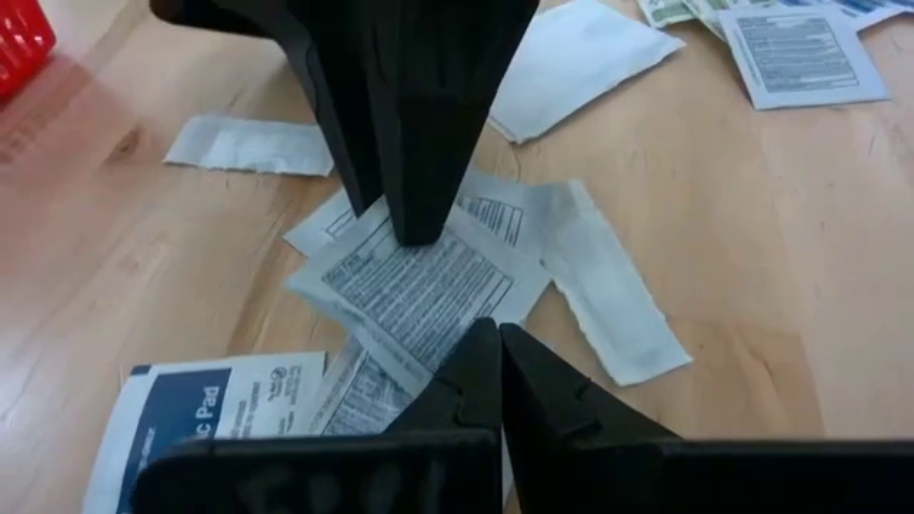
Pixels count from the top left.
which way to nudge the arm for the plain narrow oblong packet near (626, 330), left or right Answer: right
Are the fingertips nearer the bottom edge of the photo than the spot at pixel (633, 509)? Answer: no
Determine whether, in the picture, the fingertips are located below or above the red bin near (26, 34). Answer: below
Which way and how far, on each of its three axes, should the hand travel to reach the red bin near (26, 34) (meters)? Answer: 0.177 m left, 0.077 m up and 0.098 m forward
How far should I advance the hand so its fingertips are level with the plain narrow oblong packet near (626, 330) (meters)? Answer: 0.008 m
